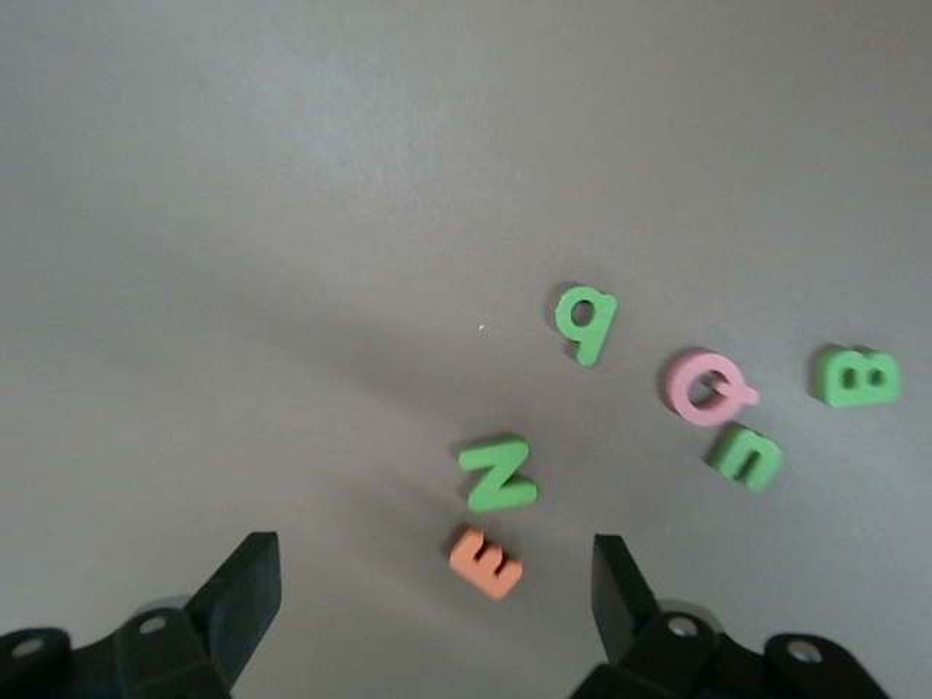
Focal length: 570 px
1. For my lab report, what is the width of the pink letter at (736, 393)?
Approx. 3.2 centimetres.
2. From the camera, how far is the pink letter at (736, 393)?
Approx. 24.8 centimetres.
